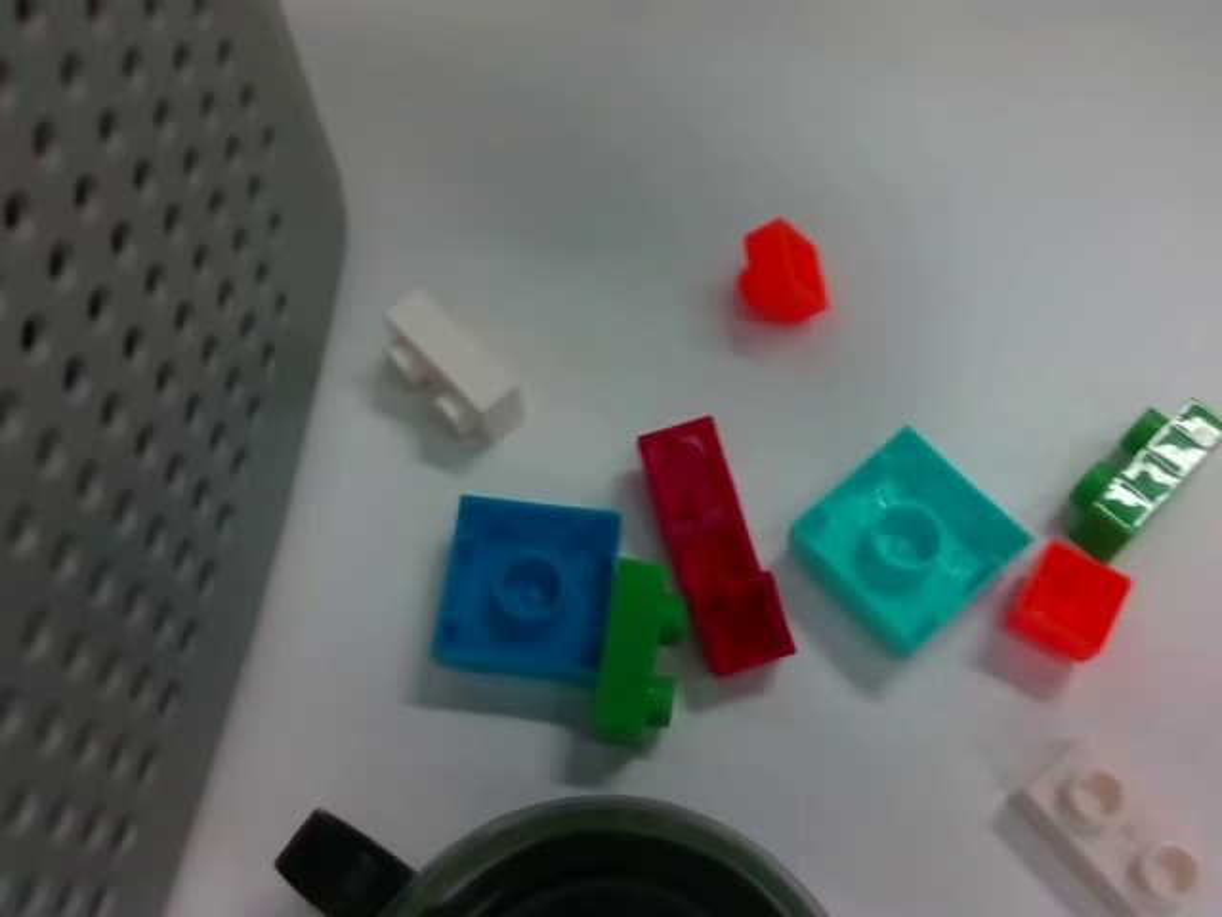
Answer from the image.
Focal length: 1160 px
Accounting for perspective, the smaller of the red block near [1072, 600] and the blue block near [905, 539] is the red block.
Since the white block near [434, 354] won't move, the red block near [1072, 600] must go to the left in the image to meet it.
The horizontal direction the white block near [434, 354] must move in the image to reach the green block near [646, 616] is right.
